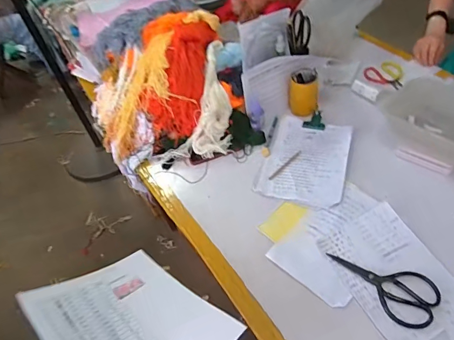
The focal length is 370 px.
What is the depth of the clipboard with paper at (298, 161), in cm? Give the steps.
Endpoints: (261, 168), (345, 184)
Actual span ≈ 24.7 cm
Apparent span = √((345 - 261)² + (184 - 168)²) = 86 px
Distance from the camera = focal length × actual span / apparent span = 370 × 24.7 / 86 = 106.3 cm
